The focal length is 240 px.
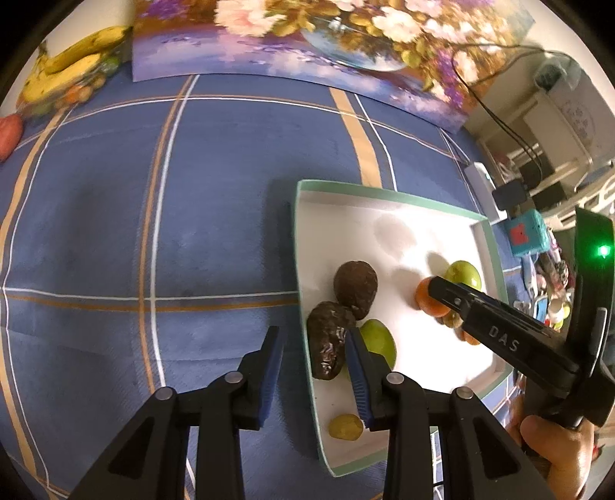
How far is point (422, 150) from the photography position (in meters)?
0.295

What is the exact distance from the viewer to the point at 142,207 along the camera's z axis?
0.152m

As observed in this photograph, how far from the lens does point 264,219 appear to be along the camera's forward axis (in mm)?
185

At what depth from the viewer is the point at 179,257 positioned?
15.6cm

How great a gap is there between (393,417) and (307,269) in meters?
0.136

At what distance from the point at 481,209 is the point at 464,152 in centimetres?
14.5

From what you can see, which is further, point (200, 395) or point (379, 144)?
point (379, 144)

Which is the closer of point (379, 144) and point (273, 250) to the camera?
point (273, 250)

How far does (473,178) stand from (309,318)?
39.5 centimetres

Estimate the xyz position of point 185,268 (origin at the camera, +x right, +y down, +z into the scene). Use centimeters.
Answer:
(-9.2, -0.2, 15.6)

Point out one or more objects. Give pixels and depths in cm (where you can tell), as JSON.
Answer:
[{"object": "green fruit", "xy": [379, 340], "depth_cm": 15.7}, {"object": "red fruit", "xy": [10, 133]}, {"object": "dark avocado", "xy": [356, 283], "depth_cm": 16.5}, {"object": "dark wrinkled fruit", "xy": [329, 342], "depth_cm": 14.6}]

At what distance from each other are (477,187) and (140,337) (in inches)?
19.83

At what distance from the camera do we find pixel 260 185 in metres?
0.190

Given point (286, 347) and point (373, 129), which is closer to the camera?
point (286, 347)

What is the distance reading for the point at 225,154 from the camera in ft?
0.610

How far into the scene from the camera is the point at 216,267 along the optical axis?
0.538 feet

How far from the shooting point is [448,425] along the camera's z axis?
0.184ft

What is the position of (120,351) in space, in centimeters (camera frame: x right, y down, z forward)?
(-13.8, 5.9, 12.2)
